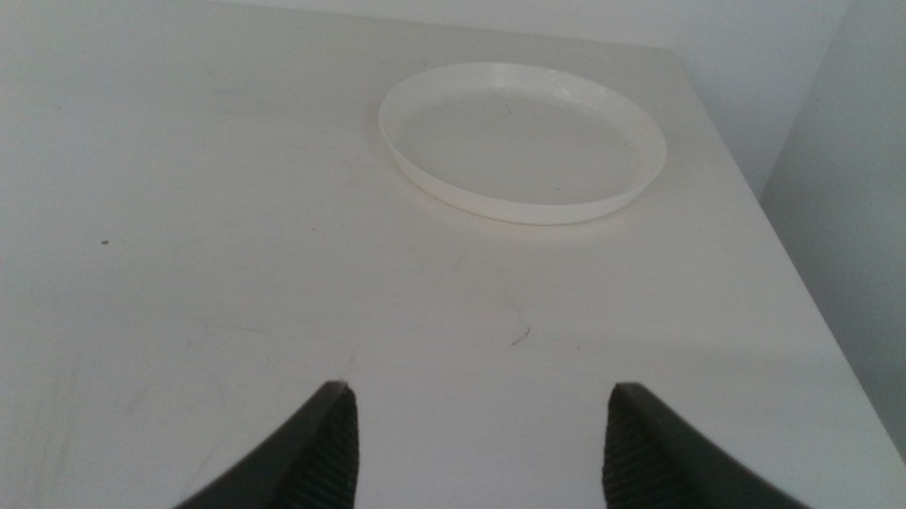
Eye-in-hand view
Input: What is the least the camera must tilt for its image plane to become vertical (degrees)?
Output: 40
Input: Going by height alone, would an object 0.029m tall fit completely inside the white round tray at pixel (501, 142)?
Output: no
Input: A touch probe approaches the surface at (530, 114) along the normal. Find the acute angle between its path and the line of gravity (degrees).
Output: 1
